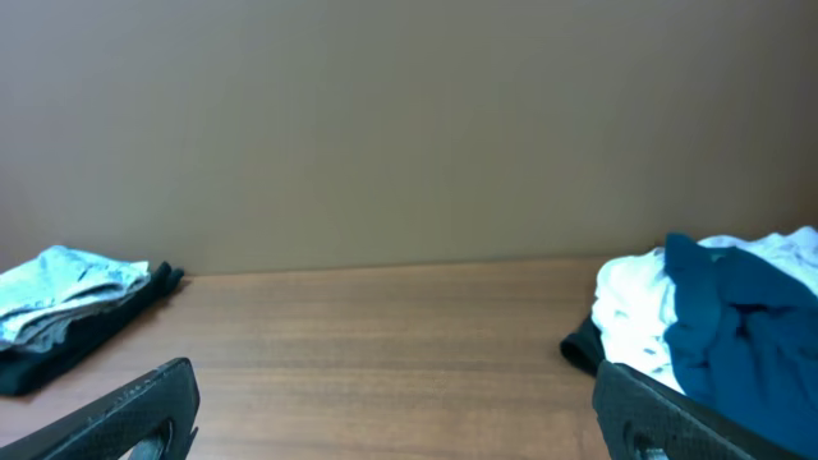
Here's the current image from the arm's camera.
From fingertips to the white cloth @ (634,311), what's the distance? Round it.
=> 43 cm.
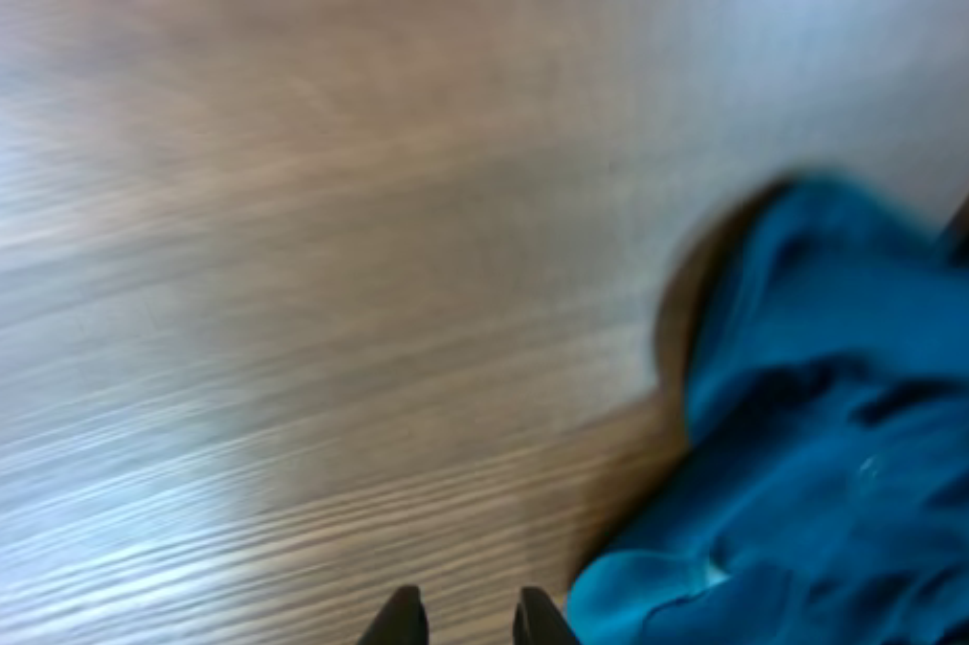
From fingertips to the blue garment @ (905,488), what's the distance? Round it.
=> 35 cm.
